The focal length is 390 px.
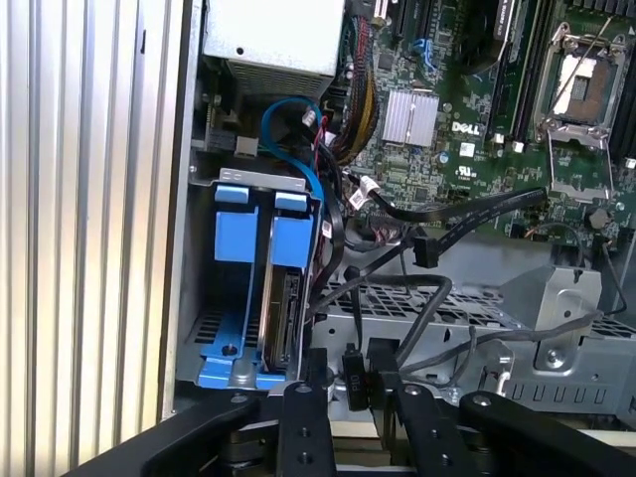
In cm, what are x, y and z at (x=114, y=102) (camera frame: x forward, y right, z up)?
(32.7, -17.1, 11.8)

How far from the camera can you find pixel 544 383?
31.5 cm

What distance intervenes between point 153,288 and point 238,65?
0.796ft

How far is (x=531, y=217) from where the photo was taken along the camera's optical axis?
37.1 cm

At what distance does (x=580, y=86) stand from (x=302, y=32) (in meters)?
0.299

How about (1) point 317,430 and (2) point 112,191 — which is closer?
(1) point 317,430

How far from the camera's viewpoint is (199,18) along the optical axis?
0.565 ft

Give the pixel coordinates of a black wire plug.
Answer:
(351, 382)

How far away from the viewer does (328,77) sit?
0.189 metres

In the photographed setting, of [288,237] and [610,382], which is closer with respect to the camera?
[288,237]

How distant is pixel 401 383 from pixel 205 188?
144mm

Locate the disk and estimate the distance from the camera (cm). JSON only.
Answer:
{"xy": [284, 317], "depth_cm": 22.4}

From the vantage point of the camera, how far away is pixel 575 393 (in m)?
0.321

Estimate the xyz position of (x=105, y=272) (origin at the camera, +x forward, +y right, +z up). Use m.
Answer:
(0.352, -0.192, -0.027)

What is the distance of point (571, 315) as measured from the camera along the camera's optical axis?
303 mm

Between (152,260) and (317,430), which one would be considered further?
(152,260)

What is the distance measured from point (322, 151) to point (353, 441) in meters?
0.179

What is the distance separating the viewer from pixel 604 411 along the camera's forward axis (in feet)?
1.078

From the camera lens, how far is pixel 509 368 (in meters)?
0.238
